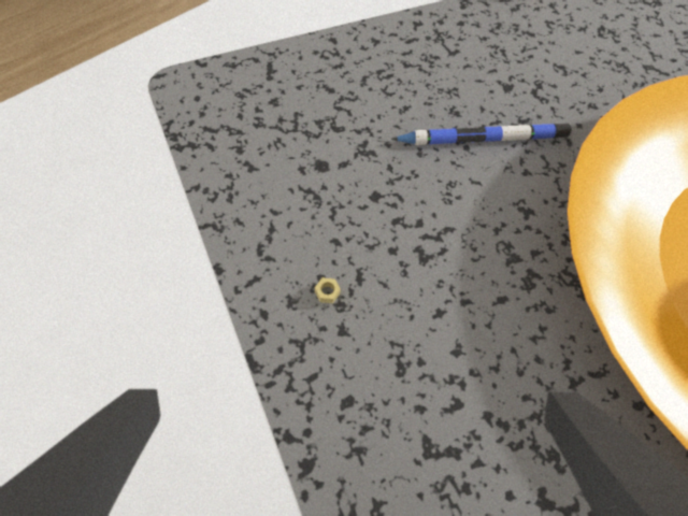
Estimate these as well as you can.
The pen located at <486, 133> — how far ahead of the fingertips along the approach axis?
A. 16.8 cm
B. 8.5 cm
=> A
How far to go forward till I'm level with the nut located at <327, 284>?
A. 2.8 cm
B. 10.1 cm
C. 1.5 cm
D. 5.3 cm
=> B
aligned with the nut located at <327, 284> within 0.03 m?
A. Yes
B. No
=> A
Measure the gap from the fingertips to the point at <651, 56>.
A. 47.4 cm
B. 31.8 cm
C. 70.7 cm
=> B
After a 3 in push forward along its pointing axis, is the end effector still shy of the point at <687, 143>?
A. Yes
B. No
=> A
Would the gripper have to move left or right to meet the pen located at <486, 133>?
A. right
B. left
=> A
